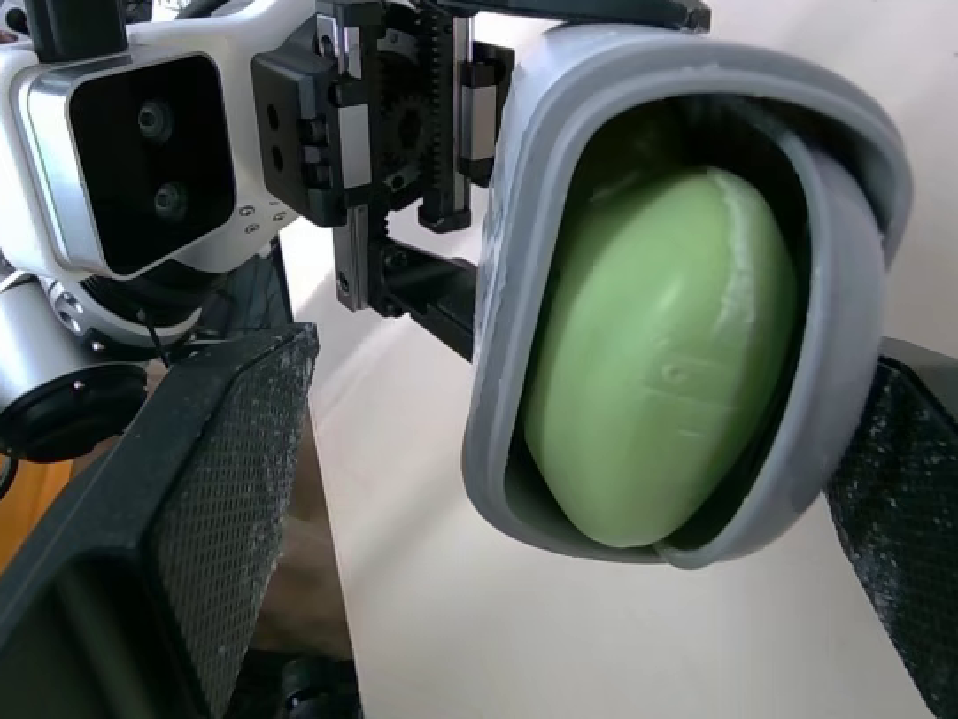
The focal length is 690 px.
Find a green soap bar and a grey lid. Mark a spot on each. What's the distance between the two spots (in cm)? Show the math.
Green soap bar: at (663, 342), depth ≈ 6.5 cm
Grey lid: at (588, 73), depth ≈ 6.6 cm
Difference across the image ≈ 2.7 cm
Depth difference = 6.6 - 6.5 = 0.1 cm
Straight-line distance = sqrt(difference across the image^2 + depth difference^2) = sqrt(2.7^2 + 0.1^2) = 2.7 cm
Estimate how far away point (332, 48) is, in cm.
14.7
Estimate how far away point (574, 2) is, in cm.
10.6
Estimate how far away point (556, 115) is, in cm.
6.6
